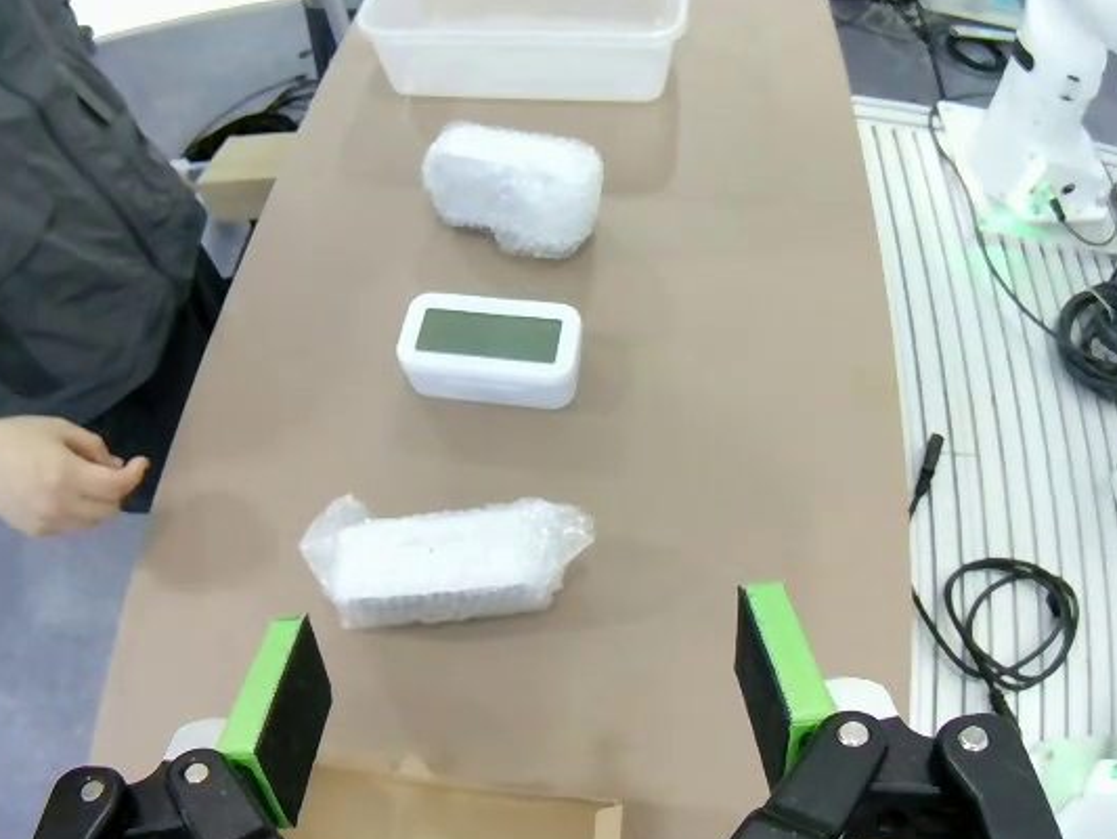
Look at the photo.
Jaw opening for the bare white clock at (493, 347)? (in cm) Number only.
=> 8.0
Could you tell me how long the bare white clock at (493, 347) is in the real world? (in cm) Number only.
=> 13.7
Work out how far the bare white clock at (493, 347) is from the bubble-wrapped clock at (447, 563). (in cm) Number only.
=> 17.8
